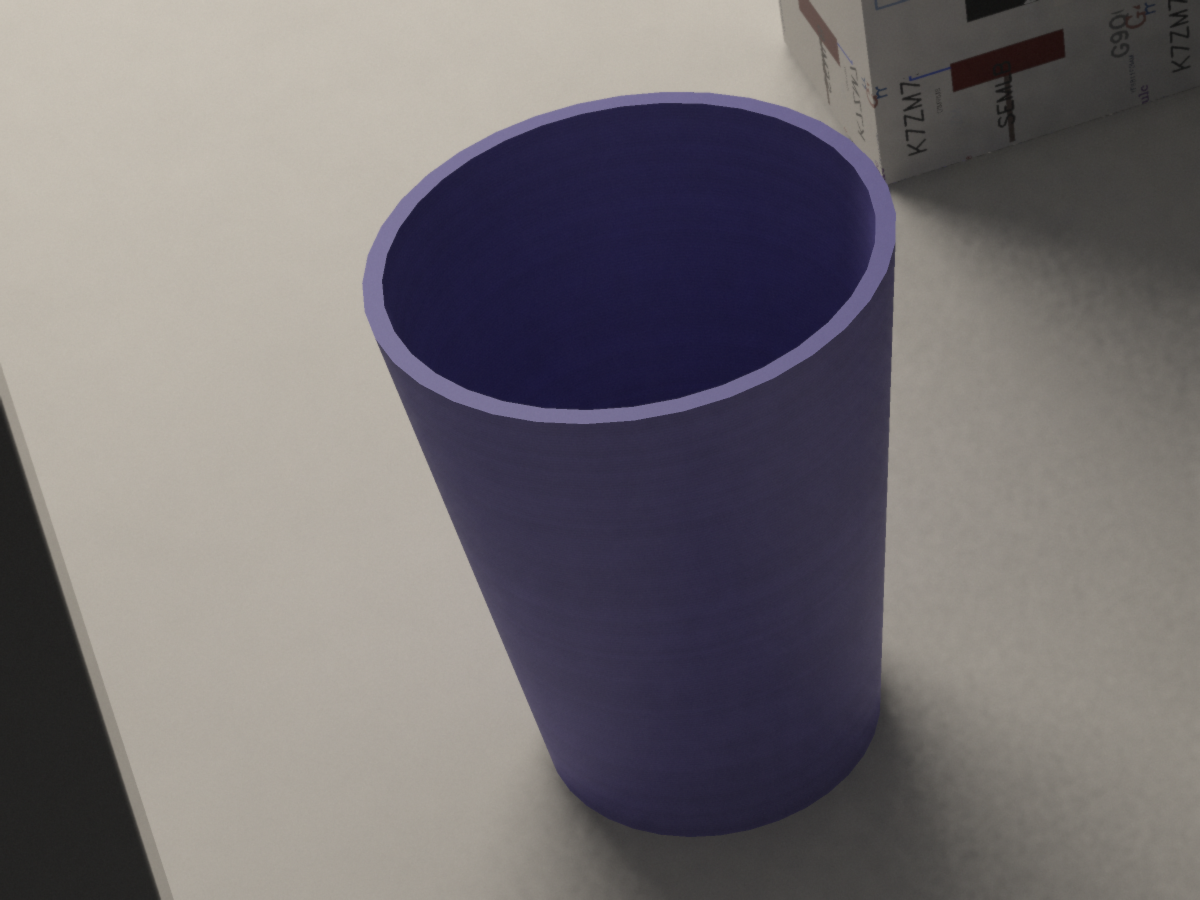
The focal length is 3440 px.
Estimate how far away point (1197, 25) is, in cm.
67.5
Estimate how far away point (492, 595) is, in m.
0.530
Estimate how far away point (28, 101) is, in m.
0.747
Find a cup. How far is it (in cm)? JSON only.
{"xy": [689, 515], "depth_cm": 49.5}
